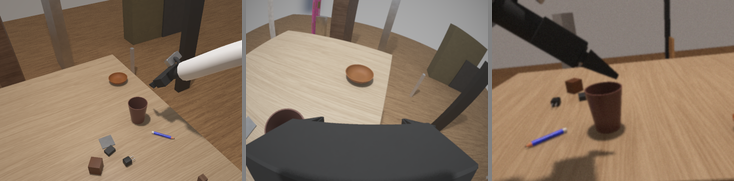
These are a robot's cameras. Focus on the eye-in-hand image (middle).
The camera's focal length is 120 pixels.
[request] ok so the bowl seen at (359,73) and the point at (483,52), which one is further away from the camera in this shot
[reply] I think the point at (483,52).
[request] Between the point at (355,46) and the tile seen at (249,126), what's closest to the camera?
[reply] The tile seen at (249,126) is closest.
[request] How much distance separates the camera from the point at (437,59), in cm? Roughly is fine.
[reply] About 200 cm.
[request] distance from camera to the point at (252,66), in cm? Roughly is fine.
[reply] The point at (252,66) sits about 38 cm away.
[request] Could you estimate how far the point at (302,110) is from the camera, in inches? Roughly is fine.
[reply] It's about 12 in away.
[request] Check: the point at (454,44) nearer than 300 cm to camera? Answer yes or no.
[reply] Yes.
